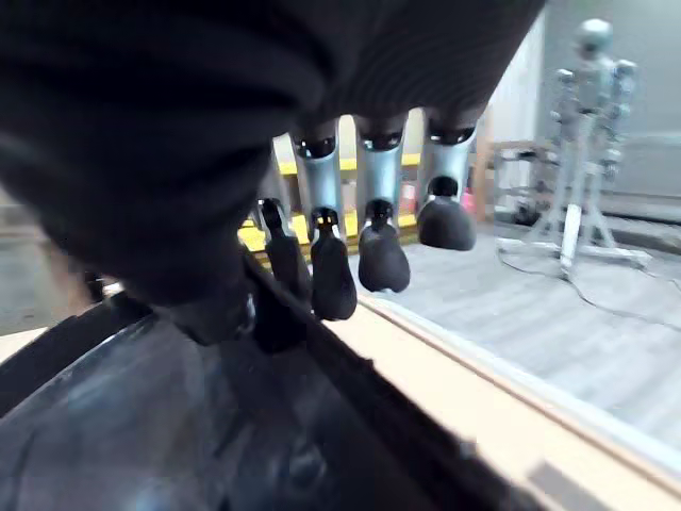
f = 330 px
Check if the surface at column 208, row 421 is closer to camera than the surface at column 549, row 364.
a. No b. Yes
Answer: b
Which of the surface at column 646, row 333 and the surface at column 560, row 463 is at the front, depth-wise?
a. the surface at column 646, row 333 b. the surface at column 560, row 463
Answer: b
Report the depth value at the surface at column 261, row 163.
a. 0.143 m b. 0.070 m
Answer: b
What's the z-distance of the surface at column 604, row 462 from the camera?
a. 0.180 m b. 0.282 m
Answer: a
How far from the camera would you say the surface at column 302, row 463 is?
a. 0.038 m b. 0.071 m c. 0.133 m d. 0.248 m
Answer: c
